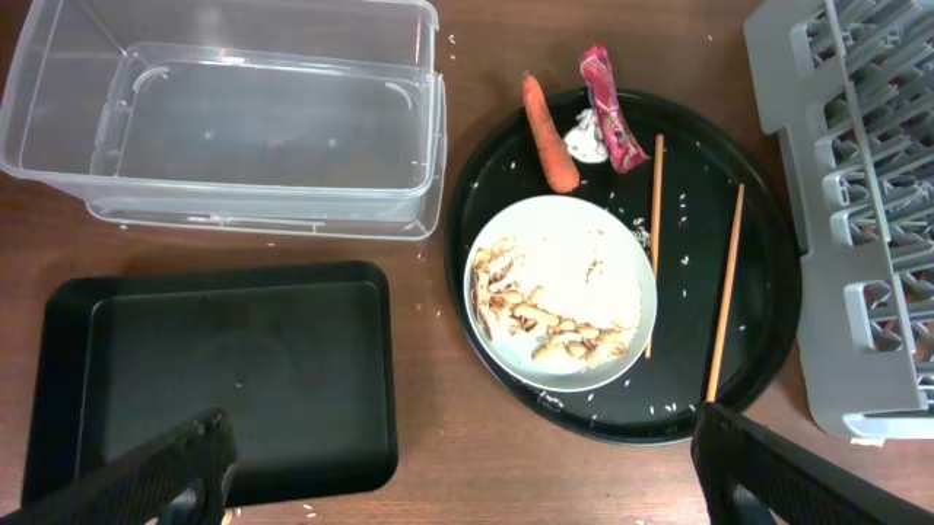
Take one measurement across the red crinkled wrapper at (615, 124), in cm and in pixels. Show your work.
Physical size ≈ 13.1 cm
Edges: (588, 51), (632, 168)
Size in the image = √((632 - 588)² + (168 - 51)²) = 125 px
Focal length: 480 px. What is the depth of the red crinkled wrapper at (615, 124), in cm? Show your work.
Distance from the camera = focal length · physical size / size in the image = 480 · 13.1 / 125 = 50.3 cm
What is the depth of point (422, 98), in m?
0.50
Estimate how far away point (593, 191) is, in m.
0.49
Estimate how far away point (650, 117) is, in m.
0.52
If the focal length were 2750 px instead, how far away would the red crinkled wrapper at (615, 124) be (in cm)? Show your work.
Distance from the camera = focal length · physical size / size in the image = 2750 · 13.1 / 125 = 288.2 cm
